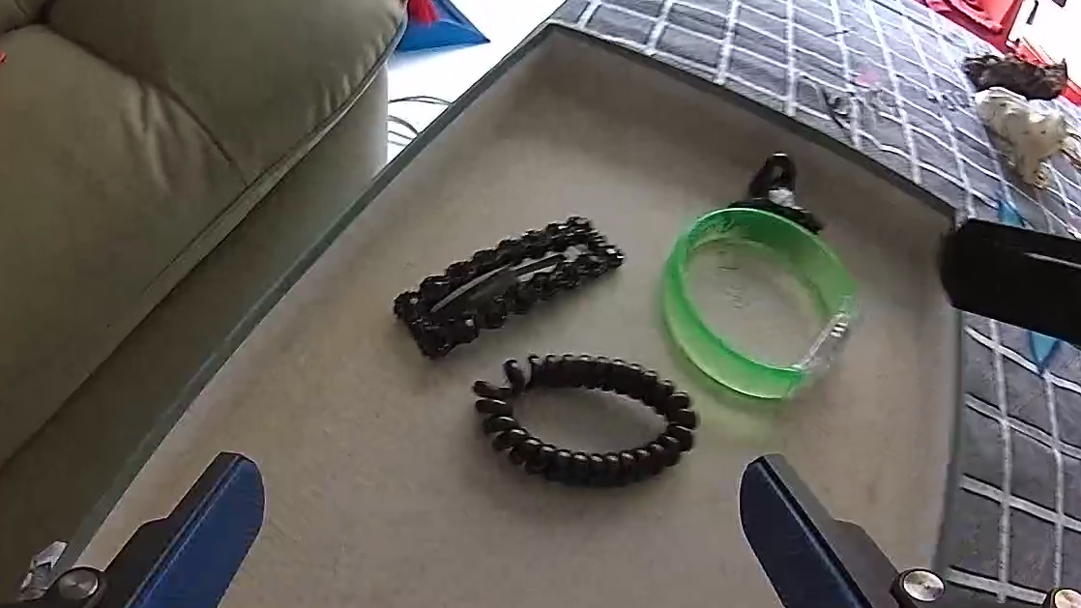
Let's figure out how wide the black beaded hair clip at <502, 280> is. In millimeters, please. 25
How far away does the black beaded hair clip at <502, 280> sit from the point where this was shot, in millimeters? 198
